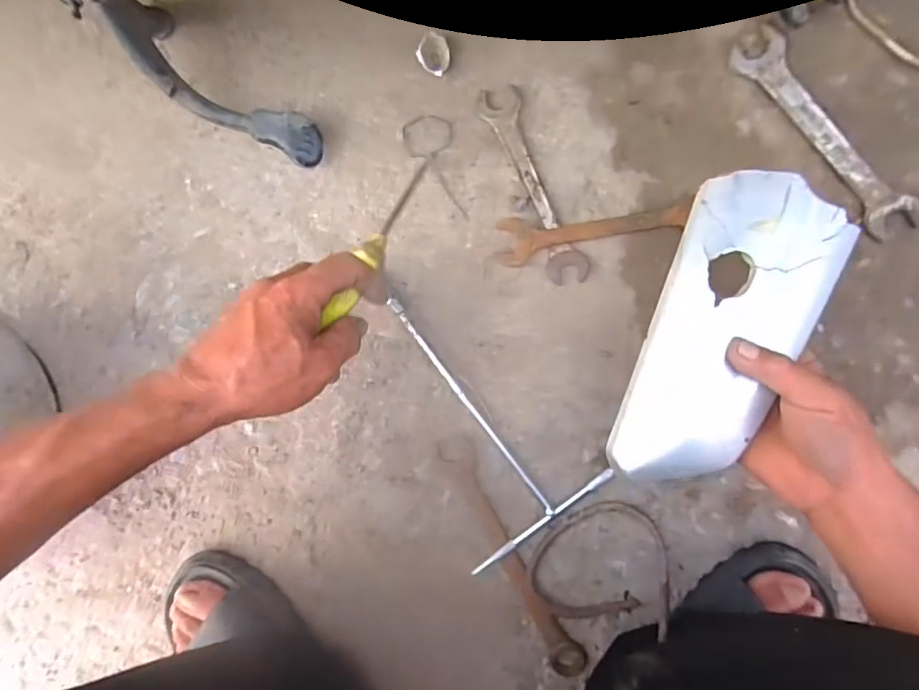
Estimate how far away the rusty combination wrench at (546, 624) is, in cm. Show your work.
Opposite edges: (448, 439), (577, 676)
Actual span across the view ≈ 25.6 cm
Apparent span = sqrt((577 - 448)^2 + (676 - 439)^2) = 270 px
Focal length ≈ 530 px
Distance from the camera = focal length * actual span / apparent span = 530 * 25.6 / 270 = 50.3 cm
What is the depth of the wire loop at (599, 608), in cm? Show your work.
Opposite edges: (529, 569), (669, 569)
Actual span across the view ≈ 12.5 cm
Apparent span = 669 - 529 = 140 px
Distance from the camera = focal length * actual span / apparent span = 530 * 12.5 / 140 = 47.3 cm
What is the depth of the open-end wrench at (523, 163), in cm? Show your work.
Opposite edges: (500, 90), (578, 282)
Actual span across the view ≈ 19.1 cm
Apparent span = sqrt((578 - 500)^2 + (282 - 90)^2) = 207 px
Distance from the camera = focal length * actual span / apparent span = 530 * 19.1 / 207 = 48.9 cm
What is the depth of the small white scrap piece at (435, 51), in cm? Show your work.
Opposite edges: (433, 30), (433, 75)
Actual span across the view ≈ 4.1 cm
Apparent span = 75 - 30 = 45 px
Distance from the camera = focal length * actual span / apparent span = 530 * 4.1 / 45 = 48.3 cm
